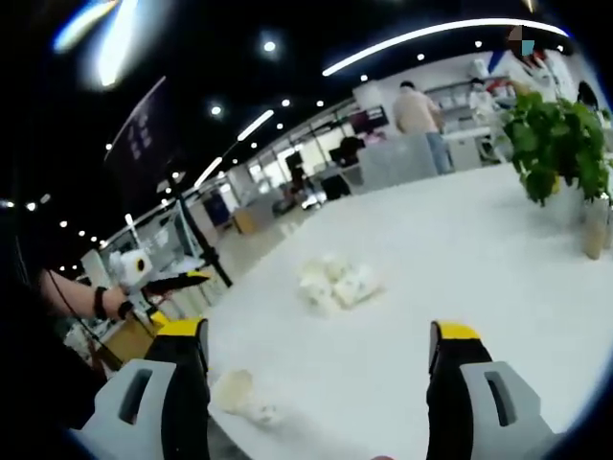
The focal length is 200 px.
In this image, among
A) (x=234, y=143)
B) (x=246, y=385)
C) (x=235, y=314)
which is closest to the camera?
(x=246, y=385)

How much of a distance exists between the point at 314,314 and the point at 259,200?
199.71 inches

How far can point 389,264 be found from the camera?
0.463m

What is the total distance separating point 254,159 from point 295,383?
572.9 centimetres

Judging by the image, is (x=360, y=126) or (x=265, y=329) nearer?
(x=265, y=329)

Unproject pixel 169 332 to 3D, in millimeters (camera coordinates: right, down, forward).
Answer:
(-71, 48, 70)

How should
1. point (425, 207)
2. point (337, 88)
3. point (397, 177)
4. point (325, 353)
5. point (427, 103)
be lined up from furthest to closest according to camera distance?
1. point (337, 88)
2. point (427, 103)
3. point (397, 177)
4. point (425, 207)
5. point (325, 353)

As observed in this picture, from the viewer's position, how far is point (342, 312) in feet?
1.260

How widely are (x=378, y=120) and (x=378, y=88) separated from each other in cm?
242.8

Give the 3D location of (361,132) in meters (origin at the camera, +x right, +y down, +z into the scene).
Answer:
(0.680, -1.535, 2.784)

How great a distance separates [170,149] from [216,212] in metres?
5.163

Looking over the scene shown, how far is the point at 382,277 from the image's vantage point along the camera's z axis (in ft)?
1.415

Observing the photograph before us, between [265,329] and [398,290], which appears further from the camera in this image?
[265,329]

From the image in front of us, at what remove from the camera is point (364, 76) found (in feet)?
12.208

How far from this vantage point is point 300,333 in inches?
14.82

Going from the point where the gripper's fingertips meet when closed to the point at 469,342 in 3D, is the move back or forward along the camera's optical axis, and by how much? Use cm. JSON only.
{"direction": "back", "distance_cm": 6.7}

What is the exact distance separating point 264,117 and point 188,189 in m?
2.905

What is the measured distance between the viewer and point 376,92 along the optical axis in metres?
4.074

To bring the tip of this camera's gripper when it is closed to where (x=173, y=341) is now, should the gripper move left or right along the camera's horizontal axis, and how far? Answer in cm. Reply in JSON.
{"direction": "left", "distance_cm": 7.7}

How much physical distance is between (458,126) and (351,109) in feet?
9.302

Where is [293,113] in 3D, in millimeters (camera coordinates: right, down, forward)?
(-644, -3312, 4905)

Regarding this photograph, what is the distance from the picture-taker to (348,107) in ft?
15.511

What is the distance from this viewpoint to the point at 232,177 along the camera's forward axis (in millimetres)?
5113

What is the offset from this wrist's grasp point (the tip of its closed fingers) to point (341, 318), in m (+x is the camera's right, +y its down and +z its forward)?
(0.036, 0.110, 0.242)

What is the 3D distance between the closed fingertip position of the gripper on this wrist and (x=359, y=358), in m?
0.205

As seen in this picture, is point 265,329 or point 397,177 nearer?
point 265,329

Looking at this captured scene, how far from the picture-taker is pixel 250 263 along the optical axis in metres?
3.489
